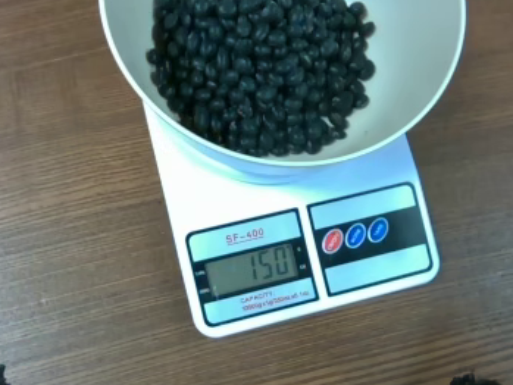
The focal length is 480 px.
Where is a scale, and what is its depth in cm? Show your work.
Pixel: (299, 247)
Edge pixels: (172, 225), (415, 168)
Size in the image = √((415 - 172)² + (225 - 168)²) = 250 px
Real size ≈ 15.0 cm
Depth = focal length × real size / size in the image = 480 × 15.0 / 250 = 28.8 cm
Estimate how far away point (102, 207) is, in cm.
29.5
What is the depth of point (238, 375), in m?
0.284
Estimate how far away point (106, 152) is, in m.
0.301
